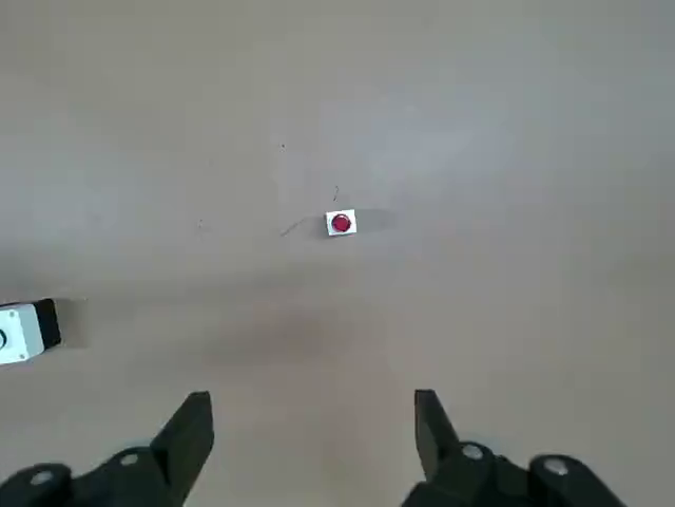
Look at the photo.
To grab the red cap @ <341, 222>, do I steer left or right?
Right.
To have my jaws aim straight at the red cap @ <341, 222>, which way in my camera view: up or down?
Up.
